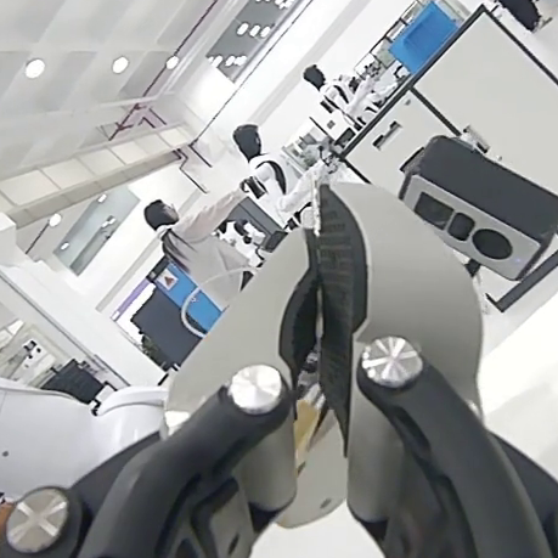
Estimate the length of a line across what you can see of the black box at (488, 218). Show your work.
Real size: about 6.8 cm
Opposite edges: (401, 167), (545, 252)
Apparent size = sqrt((545 - 401)^2 + (252 - 167)^2) = 167 px
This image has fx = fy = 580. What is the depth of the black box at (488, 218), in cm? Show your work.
Depth = focal length * real size / apparent size = 580 * 6.8 / 167 = 23.6 cm
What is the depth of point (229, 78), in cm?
587.4
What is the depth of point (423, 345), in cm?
9.9
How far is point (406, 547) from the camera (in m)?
0.08
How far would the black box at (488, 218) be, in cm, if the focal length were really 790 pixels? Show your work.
Depth = focal length * real size / apparent size = 790 * 6.8 / 167 = 32.2 cm
